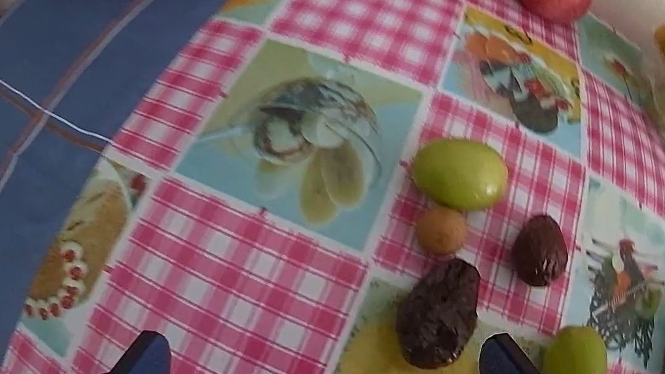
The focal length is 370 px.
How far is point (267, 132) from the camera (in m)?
0.21
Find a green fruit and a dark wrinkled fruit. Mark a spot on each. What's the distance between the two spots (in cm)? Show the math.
Green fruit: pixel (462, 173), depth ≈ 17.4 cm
Dark wrinkled fruit: pixel (438, 316), depth ≈ 15.2 cm
Difference across the image ≈ 6.7 cm
Depth difference = 17.4 − 15.2 = 2.2 cm
Distance = √(difference across the image² + depth difference²) = √(6.7² + 2.2²) = 7.1 cm
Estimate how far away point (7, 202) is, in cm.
18.7
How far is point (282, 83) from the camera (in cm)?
22.5
